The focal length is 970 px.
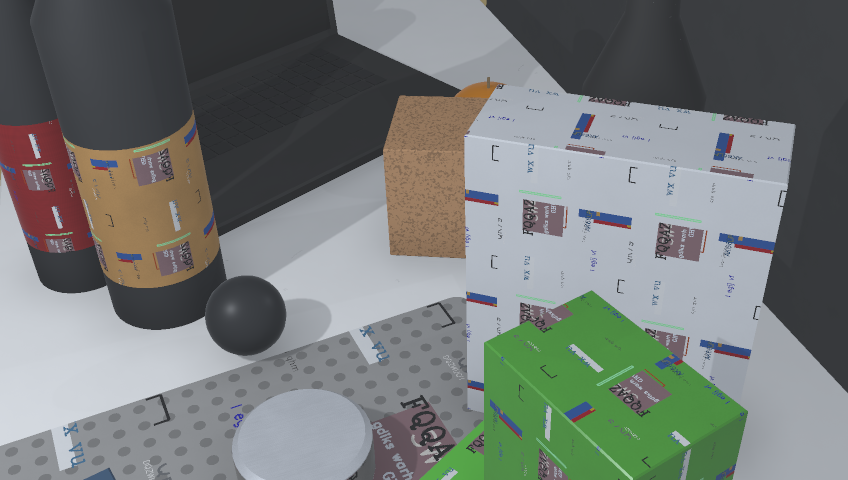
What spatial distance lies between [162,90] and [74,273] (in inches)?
7.94

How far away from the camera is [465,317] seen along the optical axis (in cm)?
72.1

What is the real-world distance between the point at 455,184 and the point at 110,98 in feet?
0.851

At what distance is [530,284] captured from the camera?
1.854ft

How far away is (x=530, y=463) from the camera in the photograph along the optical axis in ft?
1.529

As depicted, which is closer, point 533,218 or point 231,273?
point 533,218

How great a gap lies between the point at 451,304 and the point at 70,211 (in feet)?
0.956

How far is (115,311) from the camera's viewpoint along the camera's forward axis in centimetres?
73.8

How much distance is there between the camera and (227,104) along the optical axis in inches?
38.49

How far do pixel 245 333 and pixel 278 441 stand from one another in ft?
0.340

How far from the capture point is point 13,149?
0.686 m

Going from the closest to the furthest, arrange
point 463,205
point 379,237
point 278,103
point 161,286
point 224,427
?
point 224,427 < point 161,286 < point 463,205 < point 379,237 < point 278,103

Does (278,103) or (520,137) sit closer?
(520,137)

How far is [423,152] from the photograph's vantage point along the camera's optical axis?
0.725 meters

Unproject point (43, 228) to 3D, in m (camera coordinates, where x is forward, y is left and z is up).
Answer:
(0.725, 0.284, 0.009)

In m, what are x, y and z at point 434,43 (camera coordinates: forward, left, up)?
(1.106, -0.012, 0.224)

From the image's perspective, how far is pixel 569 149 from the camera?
0.506 meters
